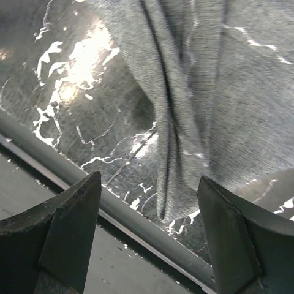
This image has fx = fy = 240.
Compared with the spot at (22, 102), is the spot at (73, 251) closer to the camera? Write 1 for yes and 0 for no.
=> 1
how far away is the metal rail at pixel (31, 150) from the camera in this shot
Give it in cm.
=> About 23cm.
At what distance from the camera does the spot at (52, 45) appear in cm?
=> About 19cm.
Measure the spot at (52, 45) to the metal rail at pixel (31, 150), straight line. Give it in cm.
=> About 10cm.
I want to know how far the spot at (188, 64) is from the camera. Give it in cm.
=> About 17cm.
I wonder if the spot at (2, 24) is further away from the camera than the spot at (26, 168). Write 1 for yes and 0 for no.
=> 0
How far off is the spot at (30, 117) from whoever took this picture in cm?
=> About 22cm.
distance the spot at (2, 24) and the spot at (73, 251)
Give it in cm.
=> About 19cm.
